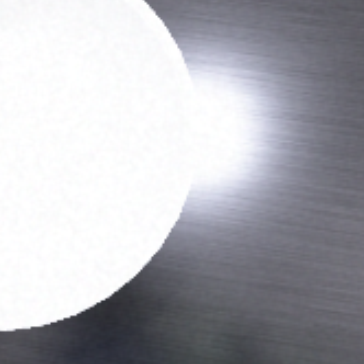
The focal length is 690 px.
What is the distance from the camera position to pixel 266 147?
0.179 metres

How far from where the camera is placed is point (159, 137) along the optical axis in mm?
166

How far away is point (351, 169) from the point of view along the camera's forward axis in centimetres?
18.0

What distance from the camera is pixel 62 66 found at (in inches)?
6.80

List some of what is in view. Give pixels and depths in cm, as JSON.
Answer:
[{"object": "bowl", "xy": [0, 137], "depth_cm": 16.8}]
